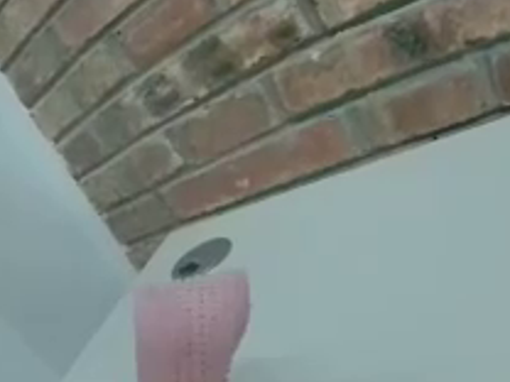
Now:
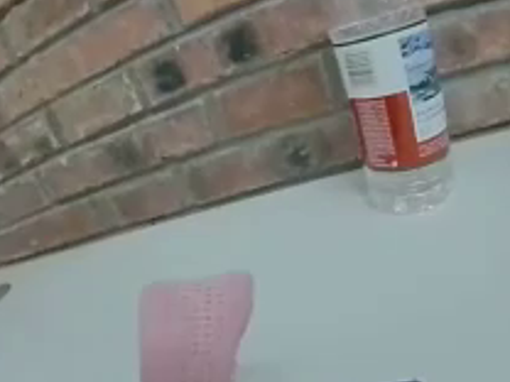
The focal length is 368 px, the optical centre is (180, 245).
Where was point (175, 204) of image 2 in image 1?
[474, 107]
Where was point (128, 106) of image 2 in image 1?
out of view
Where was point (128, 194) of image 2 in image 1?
[409, 97]
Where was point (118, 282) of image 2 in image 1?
[483, 196]
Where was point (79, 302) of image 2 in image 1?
[432, 230]
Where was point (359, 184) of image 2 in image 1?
out of view
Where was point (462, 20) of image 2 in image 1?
out of view
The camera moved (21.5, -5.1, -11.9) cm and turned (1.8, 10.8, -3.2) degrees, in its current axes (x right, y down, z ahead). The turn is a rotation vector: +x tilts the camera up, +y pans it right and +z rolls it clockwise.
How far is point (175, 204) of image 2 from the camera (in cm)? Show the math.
In image 1: (474, 107)
Lens distortion: too large to triangulate
Estimated depth ≈ 42.8 cm
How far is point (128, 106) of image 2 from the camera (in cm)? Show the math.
In image 1: out of view, so can't triangulate
Estimated depth ≈ 38.2 cm
